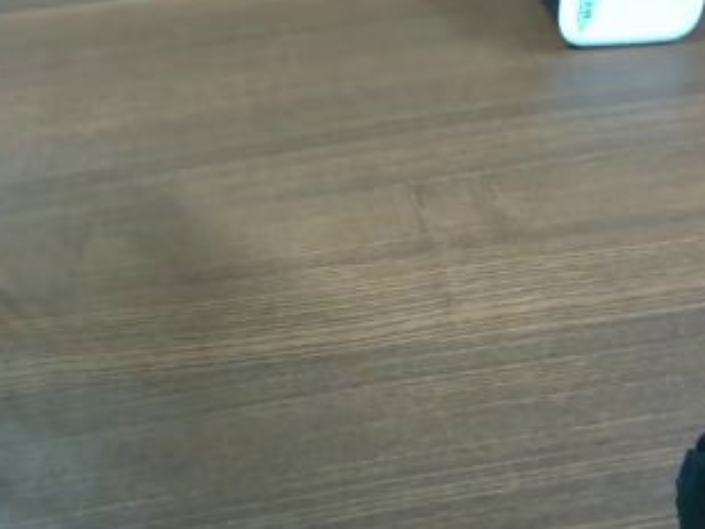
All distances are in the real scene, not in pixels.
The Euclidean distance from the spot at (315,220) to the spot at (12,174) measures 175 mm.
The camera's distance to the spot at (315,220) comes out to 359 mm.
Measured from the camera, the farther of the spot at (12,174) and the spot at (215,388) is the spot at (12,174).
